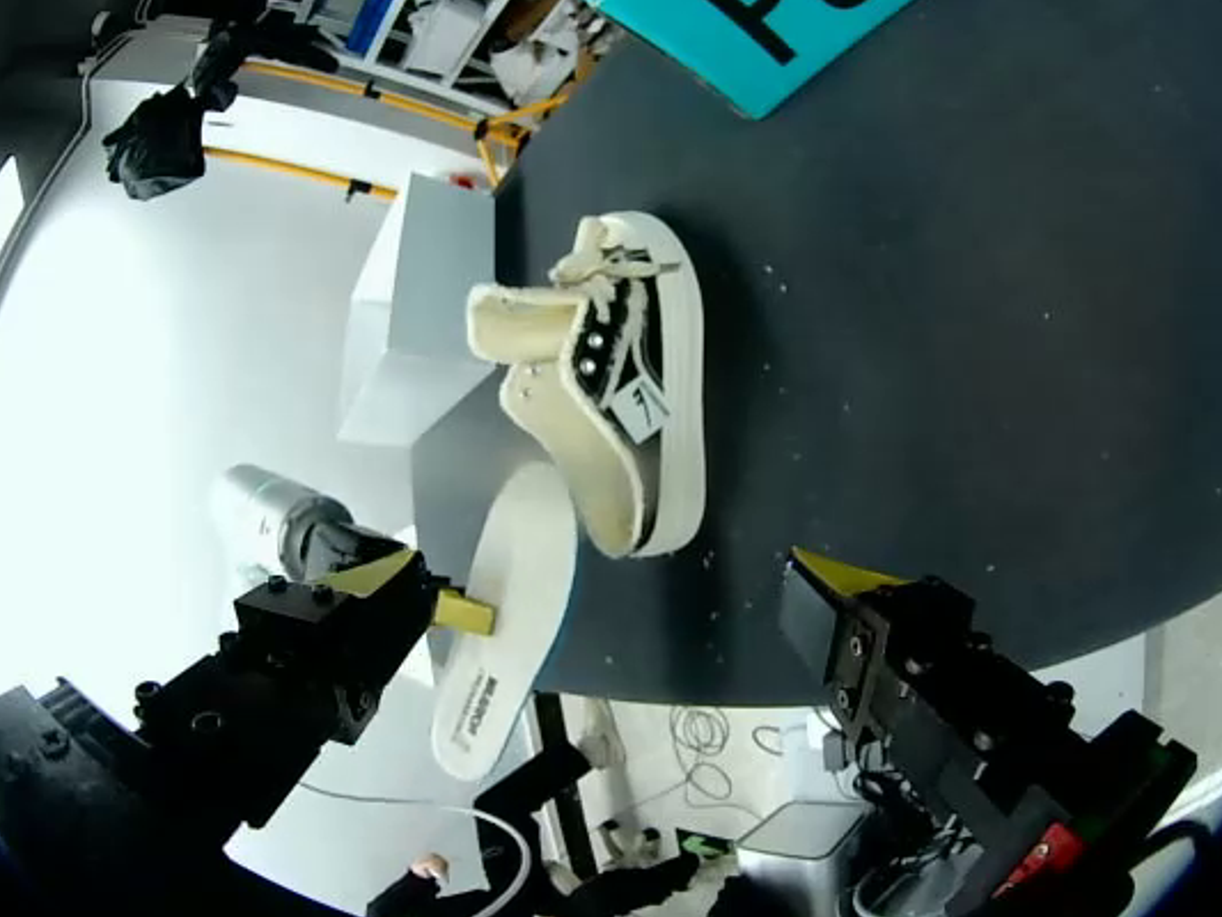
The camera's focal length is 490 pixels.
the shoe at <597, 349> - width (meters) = 0.129
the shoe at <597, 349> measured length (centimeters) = 19.8
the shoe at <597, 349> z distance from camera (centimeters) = 29.4
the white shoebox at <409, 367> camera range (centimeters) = 55.1
